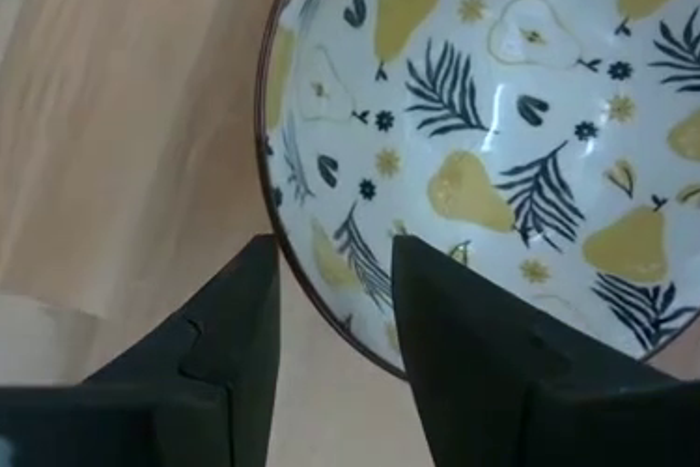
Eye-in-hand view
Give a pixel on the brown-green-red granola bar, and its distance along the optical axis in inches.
Not in view
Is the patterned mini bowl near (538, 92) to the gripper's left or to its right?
Right
